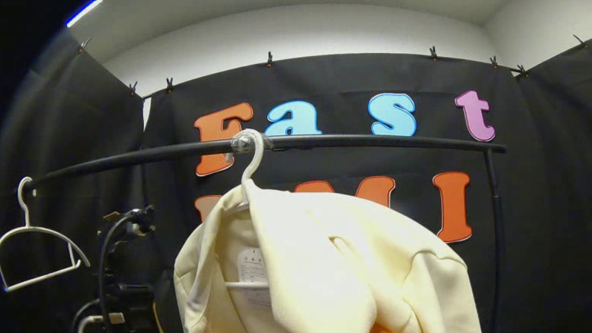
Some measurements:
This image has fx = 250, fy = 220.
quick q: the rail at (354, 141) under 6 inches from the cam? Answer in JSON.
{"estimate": false}
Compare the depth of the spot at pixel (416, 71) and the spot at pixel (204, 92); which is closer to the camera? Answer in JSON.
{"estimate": "spot at pixel (416, 71)"}
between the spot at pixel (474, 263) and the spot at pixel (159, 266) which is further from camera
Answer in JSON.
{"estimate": "spot at pixel (159, 266)"}
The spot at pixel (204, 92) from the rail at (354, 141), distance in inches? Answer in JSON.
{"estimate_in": 45}
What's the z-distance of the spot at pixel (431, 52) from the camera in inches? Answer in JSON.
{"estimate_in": 44}
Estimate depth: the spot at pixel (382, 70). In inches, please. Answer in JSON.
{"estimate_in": 42}
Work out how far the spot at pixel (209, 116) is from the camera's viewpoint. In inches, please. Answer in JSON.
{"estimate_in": 45}
